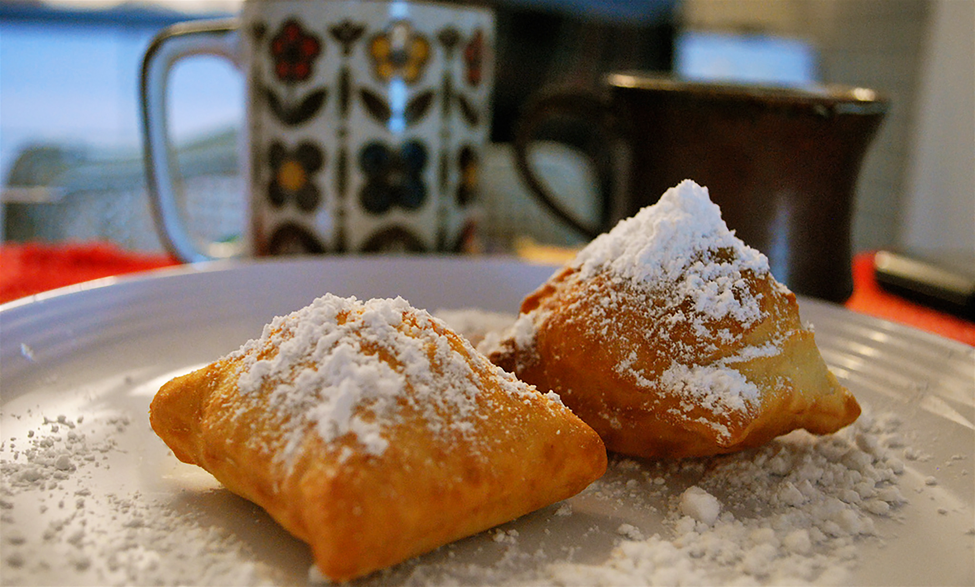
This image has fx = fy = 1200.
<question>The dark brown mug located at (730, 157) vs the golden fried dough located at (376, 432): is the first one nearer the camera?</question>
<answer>No</answer>
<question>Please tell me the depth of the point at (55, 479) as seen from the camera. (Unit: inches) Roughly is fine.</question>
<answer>9 in</answer>
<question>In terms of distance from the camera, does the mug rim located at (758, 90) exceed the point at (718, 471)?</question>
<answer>Yes</answer>
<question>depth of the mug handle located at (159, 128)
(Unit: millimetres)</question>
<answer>388 mm</answer>
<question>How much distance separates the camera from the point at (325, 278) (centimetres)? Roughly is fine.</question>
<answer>34 cm</answer>
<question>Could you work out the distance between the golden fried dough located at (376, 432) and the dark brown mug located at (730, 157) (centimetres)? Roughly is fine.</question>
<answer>16 cm</answer>
